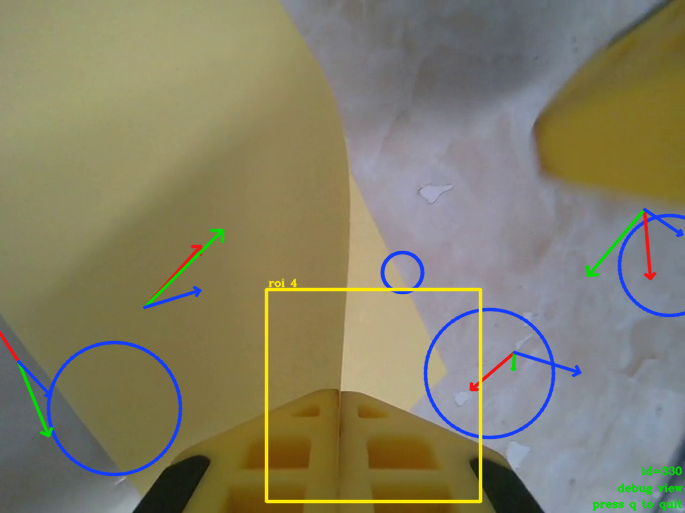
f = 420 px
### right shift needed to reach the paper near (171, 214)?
no

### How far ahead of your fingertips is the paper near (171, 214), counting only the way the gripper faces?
About 0.036m, forward only.

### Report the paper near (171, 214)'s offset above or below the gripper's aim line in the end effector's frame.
Target offset 0.034m up.

